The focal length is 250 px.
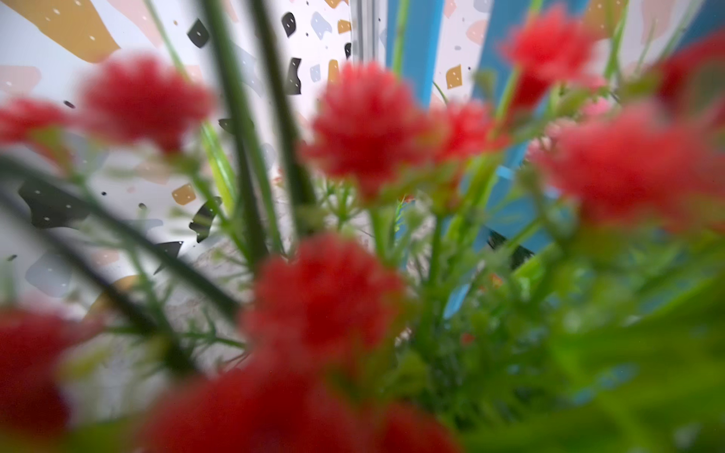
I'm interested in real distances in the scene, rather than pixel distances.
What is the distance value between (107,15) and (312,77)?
22.1cm

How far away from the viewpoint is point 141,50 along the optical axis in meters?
0.212

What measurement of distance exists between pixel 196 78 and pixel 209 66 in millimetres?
20

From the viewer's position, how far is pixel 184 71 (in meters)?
0.238

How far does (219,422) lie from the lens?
0.046 metres

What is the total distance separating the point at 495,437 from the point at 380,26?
0.465 metres

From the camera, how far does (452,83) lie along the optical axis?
1.219 ft

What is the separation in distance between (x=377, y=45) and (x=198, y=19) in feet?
0.836

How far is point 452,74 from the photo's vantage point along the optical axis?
36.4 centimetres

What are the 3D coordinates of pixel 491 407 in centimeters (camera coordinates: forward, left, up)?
(7.1, -3.7, -4.5)

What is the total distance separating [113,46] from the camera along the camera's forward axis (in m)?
0.200

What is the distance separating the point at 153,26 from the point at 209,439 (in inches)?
11.70

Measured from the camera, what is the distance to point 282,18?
0.306 metres

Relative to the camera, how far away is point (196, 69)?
24.4 cm

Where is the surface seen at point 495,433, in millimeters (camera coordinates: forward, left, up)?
(60, -32, -44)

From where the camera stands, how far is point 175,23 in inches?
8.78

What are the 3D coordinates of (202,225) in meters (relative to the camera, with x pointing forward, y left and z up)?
(0.287, 0.176, 0.009)
